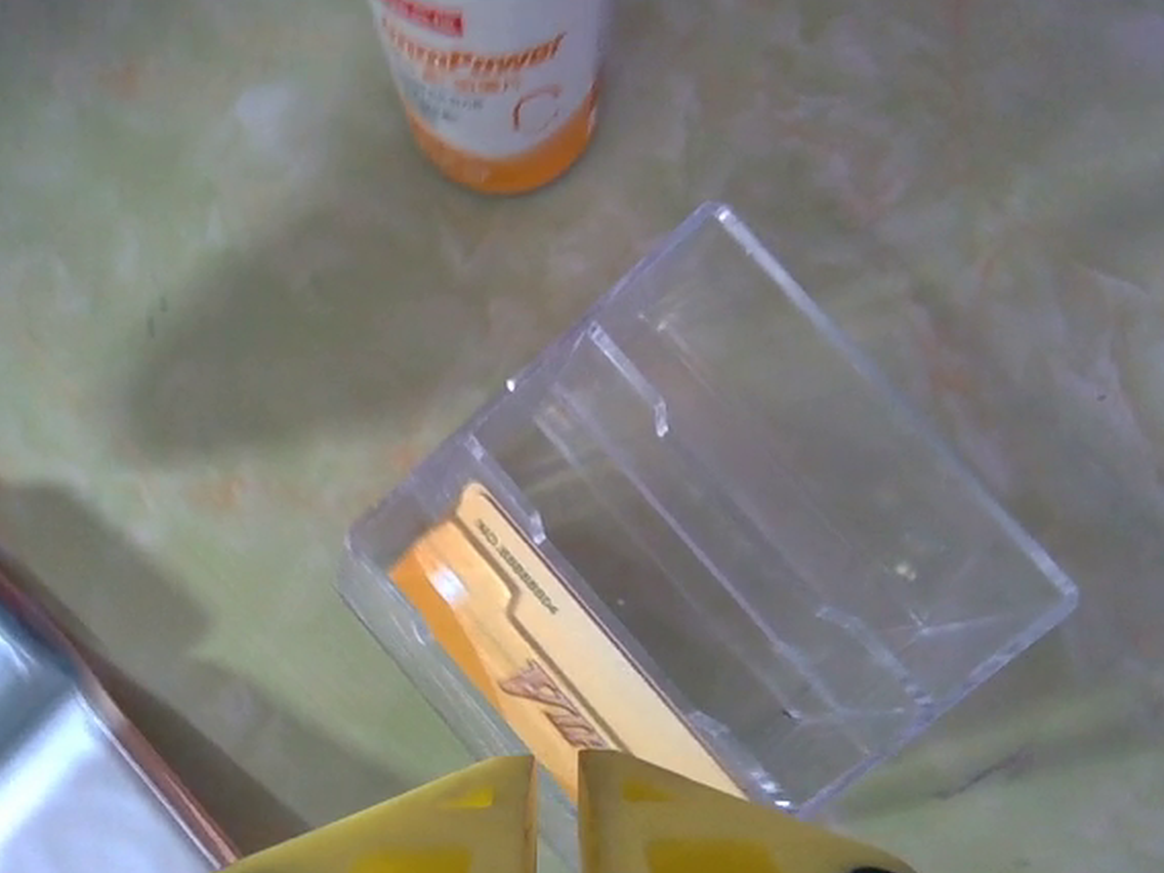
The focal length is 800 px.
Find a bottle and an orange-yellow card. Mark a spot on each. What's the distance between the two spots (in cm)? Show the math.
Bottle: pixel (490, 91), depth ≈ 16.8 cm
Orange-yellow card: pixel (537, 693), depth ≈ 17.8 cm
Offset across the image ≈ 13.0 cm
Depth offset = 17.8 - 16.8 = 1.0 cm
Straight-line distance = √(offset across the image² + depth offset²) = √(13.0² + 1.0²) = 13.0 cm
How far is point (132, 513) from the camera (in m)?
0.21
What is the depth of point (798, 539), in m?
0.21
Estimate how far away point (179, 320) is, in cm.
21.8
